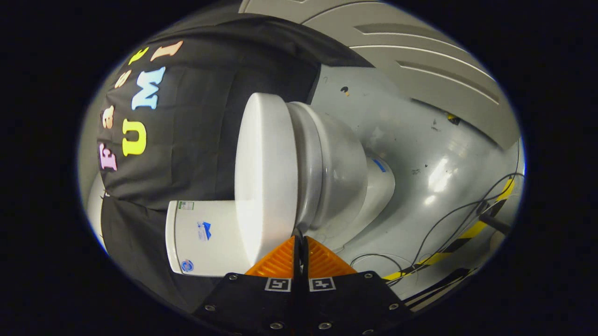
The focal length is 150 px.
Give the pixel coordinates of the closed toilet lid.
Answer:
[266, 172]

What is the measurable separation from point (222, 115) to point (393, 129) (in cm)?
97.2

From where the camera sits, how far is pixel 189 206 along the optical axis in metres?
0.447

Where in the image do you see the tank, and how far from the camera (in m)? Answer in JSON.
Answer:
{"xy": [206, 238], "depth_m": 0.381}

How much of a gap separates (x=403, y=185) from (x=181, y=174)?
131.4 cm

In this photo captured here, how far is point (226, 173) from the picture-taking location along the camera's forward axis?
3.449ft

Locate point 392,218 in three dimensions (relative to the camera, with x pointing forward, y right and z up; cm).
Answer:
(38.2, 26.3, -14.9)

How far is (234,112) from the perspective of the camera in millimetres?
870

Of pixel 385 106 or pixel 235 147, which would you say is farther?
pixel 235 147

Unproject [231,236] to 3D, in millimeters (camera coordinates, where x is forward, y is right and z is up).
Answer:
(421, -233, -234)

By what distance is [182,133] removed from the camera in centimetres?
76.9

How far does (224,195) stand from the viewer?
3.666 feet

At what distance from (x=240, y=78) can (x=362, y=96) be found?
2.541 feet

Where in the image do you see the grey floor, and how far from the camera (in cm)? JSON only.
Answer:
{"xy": [421, 154], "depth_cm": 34.2}

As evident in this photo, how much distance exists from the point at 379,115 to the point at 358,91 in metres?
0.213

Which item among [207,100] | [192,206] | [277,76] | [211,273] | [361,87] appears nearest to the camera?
[211,273]

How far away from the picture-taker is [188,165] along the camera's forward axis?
2.910 ft

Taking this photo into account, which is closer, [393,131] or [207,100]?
[393,131]

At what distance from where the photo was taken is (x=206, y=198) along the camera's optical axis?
105.2 cm

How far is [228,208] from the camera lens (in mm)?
511
